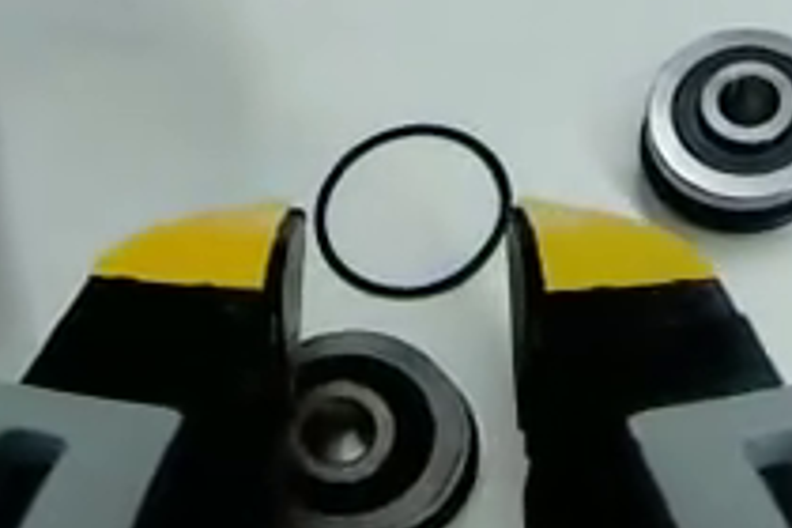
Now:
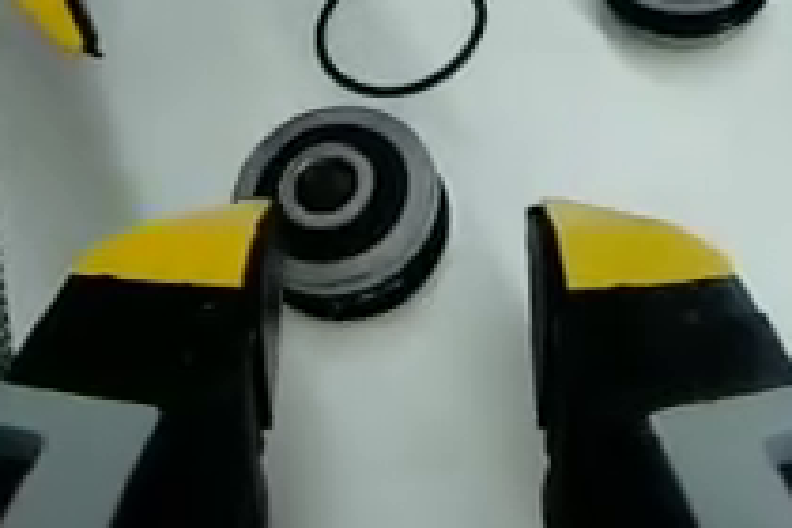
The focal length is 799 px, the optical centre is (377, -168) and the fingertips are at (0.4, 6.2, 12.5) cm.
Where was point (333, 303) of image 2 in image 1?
out of view
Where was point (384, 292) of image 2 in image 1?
out of view
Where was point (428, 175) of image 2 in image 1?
[452, 403]
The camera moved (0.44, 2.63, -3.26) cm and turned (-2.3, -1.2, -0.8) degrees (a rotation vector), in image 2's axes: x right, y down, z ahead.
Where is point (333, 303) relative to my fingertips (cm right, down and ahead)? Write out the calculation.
Match in image 1: out of view, so can't triangulate
Estimated depth ≈ 13.1 cm
Right of the camera ≈ -0.8 cm
Down from the camera ≈ 8.8 cm
Offset = (right, down, depth) − fingertips = (-0.8, 8.8, 13.1) − (0.4, 6.2, 12.5) = (-1.2, 2.6, 0.6) cm
If I closed now, would that point be between the fingertips? no
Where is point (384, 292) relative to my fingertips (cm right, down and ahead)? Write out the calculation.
Match in image 1: out of view, so can't triangulate
Estimated depth ≈ 13.0 cm
Right of the camera ≈ 0.1 cm
Down from the camera ≈ 8.5 cm
Offset = (right, down, depth) − fingertips = (0.1, 8.5, 13.0) − (0.4, 6.2, 12.5) = (-0.3, 2.3, 0.5) cm
If I closed now, would that point be between the fingertips? no
